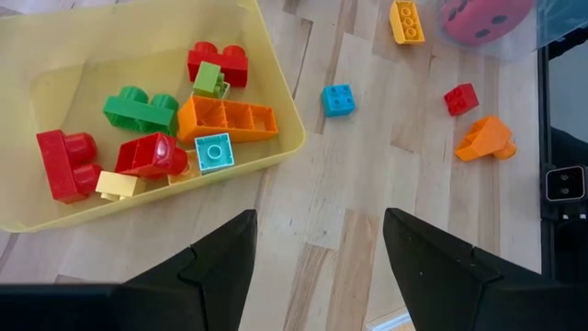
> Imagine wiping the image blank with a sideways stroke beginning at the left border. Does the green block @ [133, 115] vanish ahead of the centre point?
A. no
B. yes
B. yes
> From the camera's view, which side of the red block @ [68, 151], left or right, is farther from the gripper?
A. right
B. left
B. left
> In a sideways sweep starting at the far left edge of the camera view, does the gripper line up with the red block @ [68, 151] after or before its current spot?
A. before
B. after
A. before
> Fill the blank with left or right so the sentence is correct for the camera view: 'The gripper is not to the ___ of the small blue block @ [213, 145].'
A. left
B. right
A. left
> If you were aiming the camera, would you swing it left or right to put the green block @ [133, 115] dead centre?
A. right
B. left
B. left
